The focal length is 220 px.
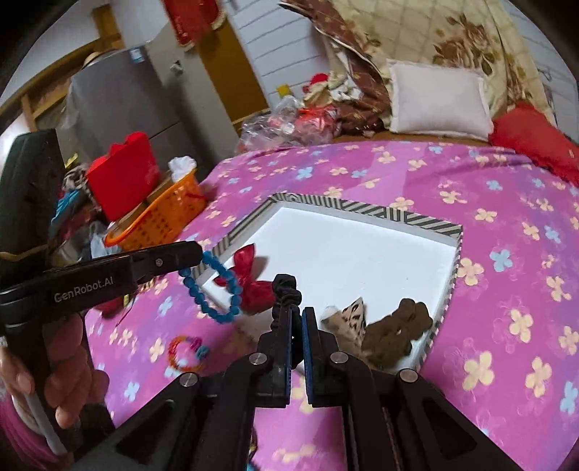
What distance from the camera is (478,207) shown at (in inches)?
10.17

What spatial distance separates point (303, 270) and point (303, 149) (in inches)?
21.27

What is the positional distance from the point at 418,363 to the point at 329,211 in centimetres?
26.6

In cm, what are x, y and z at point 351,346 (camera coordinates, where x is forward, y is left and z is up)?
(17.3, -5.0, -7.4)

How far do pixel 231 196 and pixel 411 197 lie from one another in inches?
17.78

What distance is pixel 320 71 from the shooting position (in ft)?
2.609

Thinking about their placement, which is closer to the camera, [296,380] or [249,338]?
[296,380]

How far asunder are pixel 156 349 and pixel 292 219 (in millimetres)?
319

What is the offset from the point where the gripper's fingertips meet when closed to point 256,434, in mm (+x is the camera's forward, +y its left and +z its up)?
(36, 35, -135)

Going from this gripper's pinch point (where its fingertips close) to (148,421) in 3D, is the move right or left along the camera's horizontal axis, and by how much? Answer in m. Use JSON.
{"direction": "left", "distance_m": 0.045}

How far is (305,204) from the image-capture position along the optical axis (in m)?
0.381

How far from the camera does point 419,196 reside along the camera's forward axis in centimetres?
32.3

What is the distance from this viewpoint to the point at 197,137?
1.467m

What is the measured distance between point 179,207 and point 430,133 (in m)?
0.830

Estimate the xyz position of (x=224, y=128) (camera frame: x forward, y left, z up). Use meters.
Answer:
(1.322, 0.464, 0.897)

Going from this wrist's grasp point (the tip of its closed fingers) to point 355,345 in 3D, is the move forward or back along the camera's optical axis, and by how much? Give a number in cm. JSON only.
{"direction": "forward", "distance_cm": 4.2}

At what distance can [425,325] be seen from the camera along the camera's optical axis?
0.558 feet

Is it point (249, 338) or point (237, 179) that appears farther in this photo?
point (237, 179)

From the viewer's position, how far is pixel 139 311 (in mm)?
372

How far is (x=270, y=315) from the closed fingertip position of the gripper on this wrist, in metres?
0.141

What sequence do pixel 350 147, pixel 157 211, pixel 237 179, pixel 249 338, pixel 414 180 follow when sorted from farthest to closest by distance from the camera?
pixel 237 179, pixel 350 147, pixel 157 211, pixel 414 180, pixel 249 338

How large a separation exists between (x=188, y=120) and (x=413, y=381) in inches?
75.11

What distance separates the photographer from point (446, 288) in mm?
191

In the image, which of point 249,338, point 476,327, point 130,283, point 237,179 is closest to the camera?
point 130,283

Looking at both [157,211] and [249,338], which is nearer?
[249,338]

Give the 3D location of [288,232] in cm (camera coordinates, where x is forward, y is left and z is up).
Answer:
(36.8, 0.5, 4.2)

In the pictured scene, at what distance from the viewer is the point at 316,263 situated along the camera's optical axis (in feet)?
0.980
